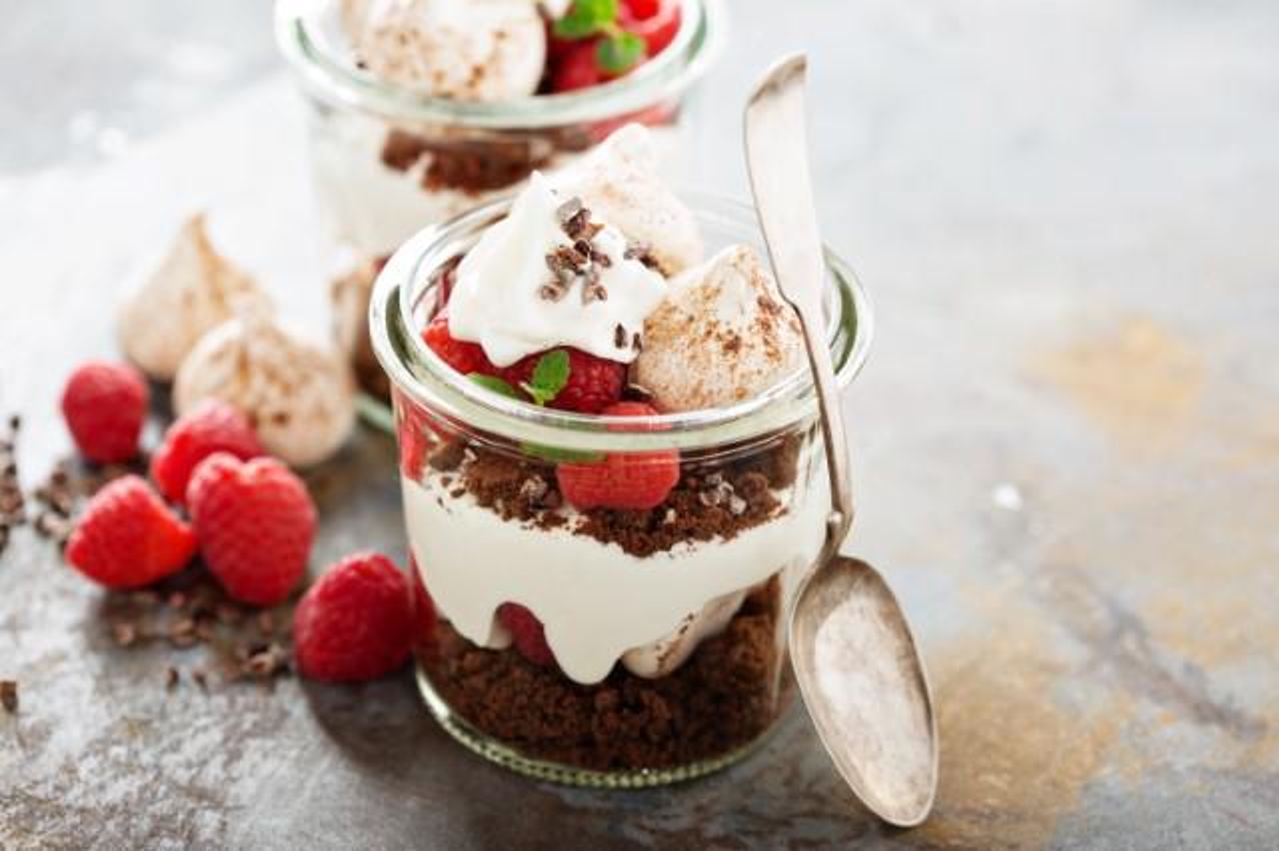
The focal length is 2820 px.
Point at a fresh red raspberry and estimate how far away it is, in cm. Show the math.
Pixel: (252, 526)
Edge pixels: (222, 452), (280, 600)
Span in pixels = √((280 − 222)² + (600 − 452)²) = 159 px
True span ≈ 2.8 cm
Distance = focal length × true span / span in pixels = 2820 × 2.8 / 159 = 49.7 cm
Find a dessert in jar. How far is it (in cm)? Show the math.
Pixel: (604, 468)
Edge pixels: (592, 156), (616, 780)
Span in pixels = √((616 − 592)² + (780 − 156)²) = 624 px
True span ≈ 9.8 cm
Distance = focal length × true span / span in pixels = 2820 × 9.8 / 624 = 44.3 cm
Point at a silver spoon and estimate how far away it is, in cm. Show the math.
Pixel: (836, 588)
Edge pixels: (770, 72), (890, 822)
Span in pixels = √((890 − 770)² + (822 − 72)²) = 760 px
True span ≈ 12.3 cm
Distance = focal length × true span / span in pixels = 2820 × 12.3 / 760 = 45.6 cm
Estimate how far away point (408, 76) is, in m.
0.512
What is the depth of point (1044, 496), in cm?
53.7
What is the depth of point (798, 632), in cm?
45.5
